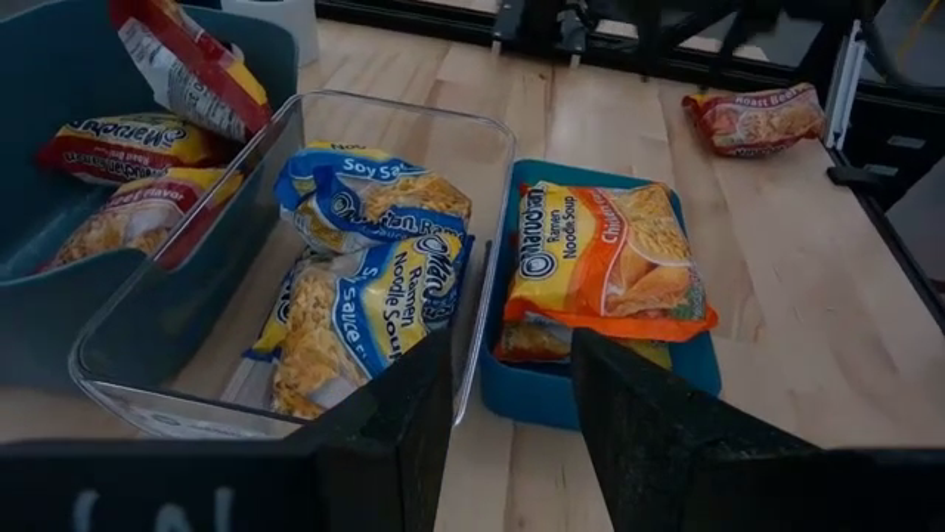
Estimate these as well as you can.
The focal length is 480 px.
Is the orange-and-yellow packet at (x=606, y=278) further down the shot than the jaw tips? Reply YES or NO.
NO.

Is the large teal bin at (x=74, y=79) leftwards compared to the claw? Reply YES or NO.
YES

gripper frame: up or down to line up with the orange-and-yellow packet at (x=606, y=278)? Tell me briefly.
You'd move down.

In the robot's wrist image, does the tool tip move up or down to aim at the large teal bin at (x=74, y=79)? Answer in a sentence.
In the camera picture, the vertical way to aim at the large teal bin at (x=74, y=79) is up.

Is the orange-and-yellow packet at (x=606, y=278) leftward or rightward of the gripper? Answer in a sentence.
To bring the tool in line with the orange-and-yellow packet at (x=606, y=278), nudge it right.

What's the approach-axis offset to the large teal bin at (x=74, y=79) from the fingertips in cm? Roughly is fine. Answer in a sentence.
The fingertips would draw even with the large teal bin at (x=74, y=79) after a forward move of 28 centimeters.

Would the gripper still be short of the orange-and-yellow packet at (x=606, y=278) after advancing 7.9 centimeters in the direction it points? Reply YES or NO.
YES

